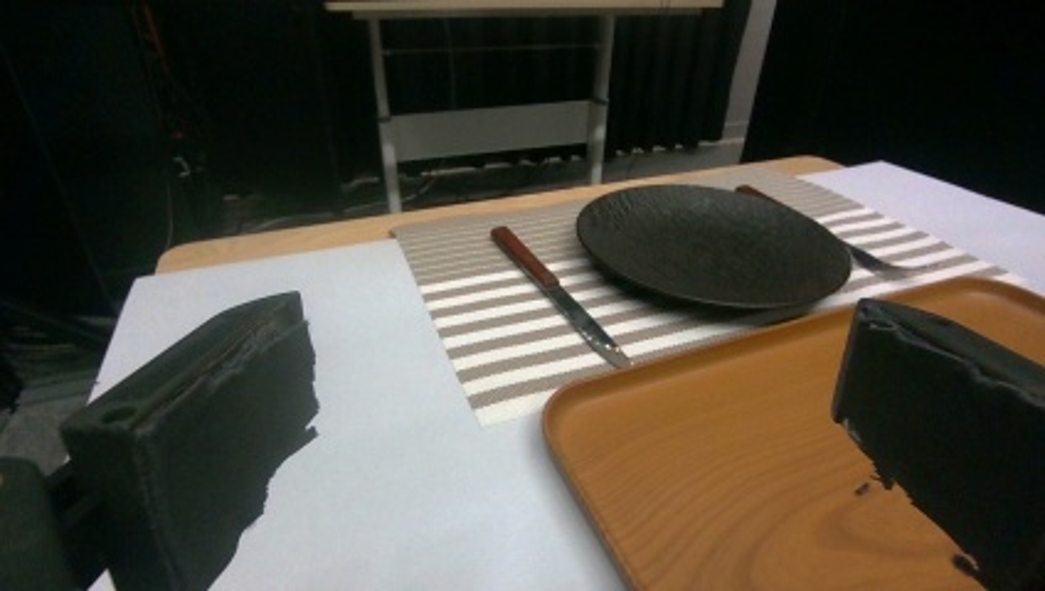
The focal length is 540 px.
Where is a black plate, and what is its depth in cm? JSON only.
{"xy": [713, 245], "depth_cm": 44.4}
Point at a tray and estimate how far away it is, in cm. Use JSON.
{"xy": [728, 454], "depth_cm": 26.3}
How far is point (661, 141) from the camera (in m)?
2.528
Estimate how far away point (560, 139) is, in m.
1.950
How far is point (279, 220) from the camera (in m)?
1.897
